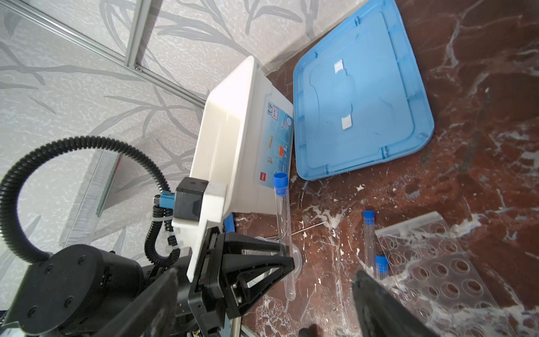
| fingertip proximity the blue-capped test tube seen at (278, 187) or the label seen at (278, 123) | the blue-capped test tube |
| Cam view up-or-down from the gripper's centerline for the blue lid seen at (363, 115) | up |
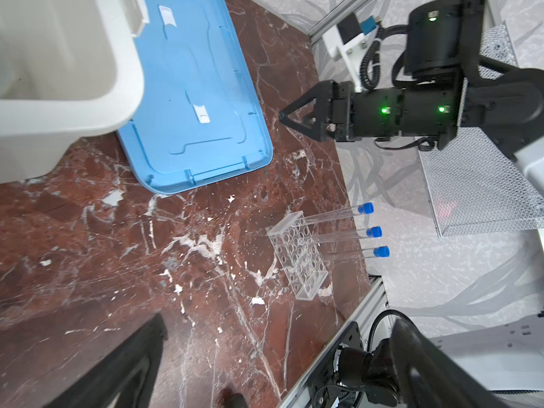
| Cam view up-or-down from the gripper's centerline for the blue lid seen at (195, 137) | up |
